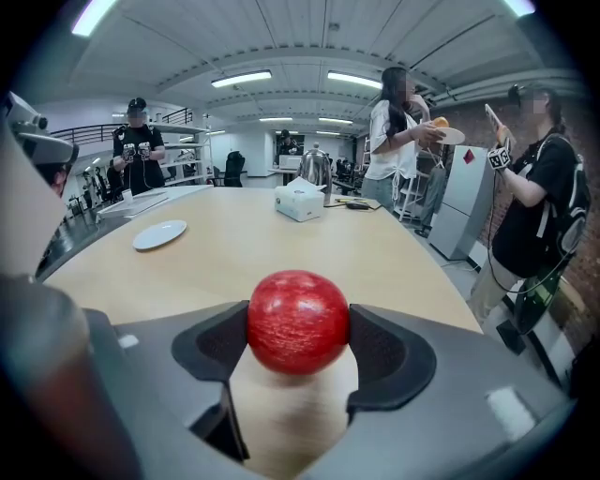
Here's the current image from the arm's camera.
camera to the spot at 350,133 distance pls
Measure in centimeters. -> 452.2 centimetres
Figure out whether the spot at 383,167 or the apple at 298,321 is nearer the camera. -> the apple at 298,321
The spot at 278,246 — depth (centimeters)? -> 28.4 centimetres
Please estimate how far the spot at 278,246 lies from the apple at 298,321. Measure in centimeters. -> 22.4 centimetres
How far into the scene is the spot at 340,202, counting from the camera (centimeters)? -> 57.0 centimetres
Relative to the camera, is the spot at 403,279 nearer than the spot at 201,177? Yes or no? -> yes
